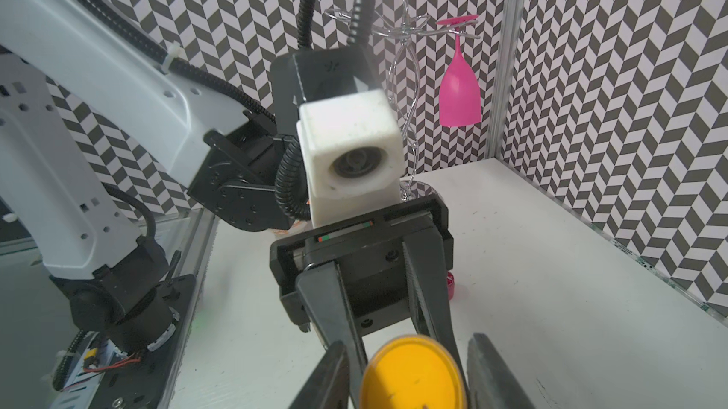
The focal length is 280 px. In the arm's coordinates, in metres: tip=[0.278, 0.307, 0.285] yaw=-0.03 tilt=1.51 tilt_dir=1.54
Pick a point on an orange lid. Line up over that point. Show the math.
Orange lid: at (411, 381)
Going straight down, the gripper lands: below the picture
Error right in the picture ≈ 0.001 m
Error up in the picture ≈ -0.014 m (measured in the arm's xy plane; from this camera angle, the point appears above the landing spot)
Picture right, in the arm's axes = (cos(yaw), sin(yaw)) = (cos(-0.03), sin(-0.03)) = (1.000, -0.030)
Picture up, in the arm's axes = (-sin(yaw), cos(yaw)) = (0.030, 1.000)
Move = error right × picture right + error up × picture up = 0.001 × (1.000, -0.030) + (-0.014) × (0.030, 1.000) = (0.001, -0.014) m
Target = tip + move = (0.278, 0.307) + (0.001, -0.014) = (0.279, 0.293) m
Distance to move = √(0.001² + (-0.014)²) = 0.014 m
Lined up already (within 0.02 m)? 0.014 < 0.02, so yes
